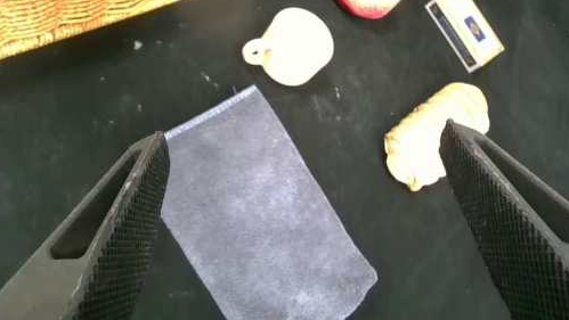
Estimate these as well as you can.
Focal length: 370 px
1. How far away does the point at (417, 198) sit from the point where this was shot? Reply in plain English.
Along the camera's viewing axis, the point at (417, 198) is 347 millimetres out.
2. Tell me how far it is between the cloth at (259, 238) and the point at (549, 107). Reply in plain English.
The straight-line distance between the cloth at (259, 238) and the point at (549, 107) is 451 millimetres.
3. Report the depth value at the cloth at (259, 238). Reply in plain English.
The image puts the cloth at (259, 238) at a depth of 257 millimetres.
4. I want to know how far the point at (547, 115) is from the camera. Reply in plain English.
The distance from the camera to the point at (547, 115) is 483 millimetres.
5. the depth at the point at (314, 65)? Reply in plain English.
From where the picture was taken, the point at (314, 65) is about 295 millimetres away.
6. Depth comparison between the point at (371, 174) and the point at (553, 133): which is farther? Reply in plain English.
Measured from the camera, the farther of the point at (371, 174) and the point at (553, 133) is the point at (553, 133).
